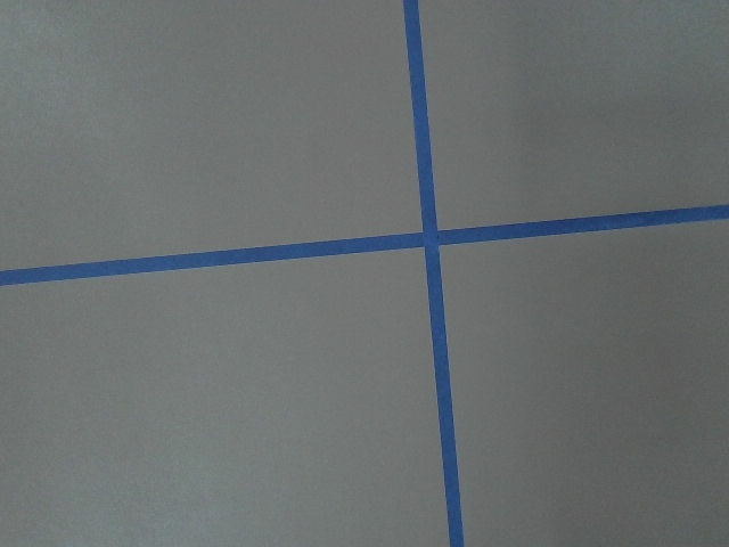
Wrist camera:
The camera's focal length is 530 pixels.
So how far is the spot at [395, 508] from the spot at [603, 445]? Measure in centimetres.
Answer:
15.2
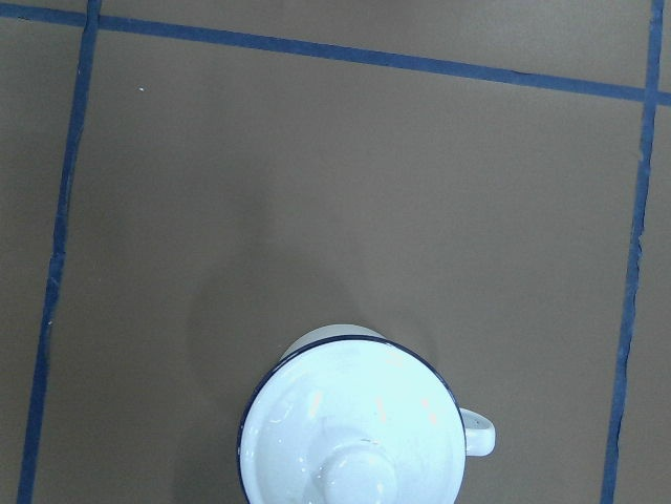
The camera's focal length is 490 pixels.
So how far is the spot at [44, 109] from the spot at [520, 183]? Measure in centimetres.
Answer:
33.2
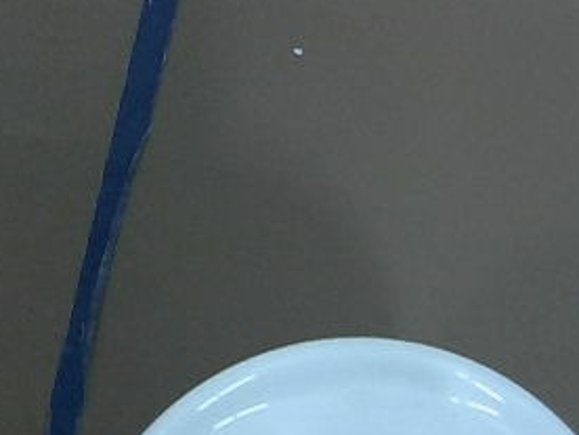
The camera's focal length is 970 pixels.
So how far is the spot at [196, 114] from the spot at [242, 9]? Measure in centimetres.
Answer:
3.2
